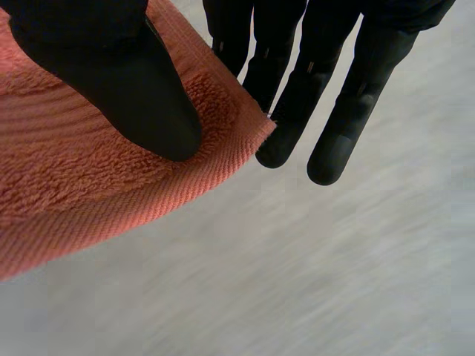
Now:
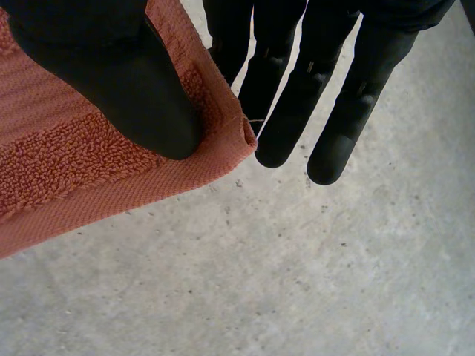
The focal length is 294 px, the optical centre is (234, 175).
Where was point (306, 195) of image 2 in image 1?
[375, 177]
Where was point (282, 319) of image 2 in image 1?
[340, 295]
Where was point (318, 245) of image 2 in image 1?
[383, 228]
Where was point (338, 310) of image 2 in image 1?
[398, 293]
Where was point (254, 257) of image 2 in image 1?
[316, 235]
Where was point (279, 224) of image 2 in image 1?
[344, 205]
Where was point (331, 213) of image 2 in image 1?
[400, 197]
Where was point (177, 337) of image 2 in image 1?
[242, 299]
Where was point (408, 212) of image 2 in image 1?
out of view
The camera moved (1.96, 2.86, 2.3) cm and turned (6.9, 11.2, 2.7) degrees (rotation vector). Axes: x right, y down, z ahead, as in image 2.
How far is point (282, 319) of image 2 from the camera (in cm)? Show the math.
Match in image 1: (340, 295)
Lens distortion: small
Without the rotation = (340, 295) rotated by (-6.9, -11.2, -2.7) degrees = (289, 327)
Shift in y = 327 − 319 = 8 px, too small to triangulate
Depth ≈ 59.4 cm
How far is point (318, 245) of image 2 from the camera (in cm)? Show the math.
Match in image 1: (383, 228)
Lens distortion: small
Without the rotation = (383, 228) rotated by (-6.9, -11.2, -2.7) degrees = (322, 255)
Shift in y = 255 − 245 = 10 px
Pixels from centre = 255 − 175 = 80 px
Depth = (focal length × move down − pixels from centre × move ahead) / shift = (294 × 2.86 − 80 × 2.3) / 10 = (840.84 − 184) / 10 = 656.84 / 10 = 65.7 cm
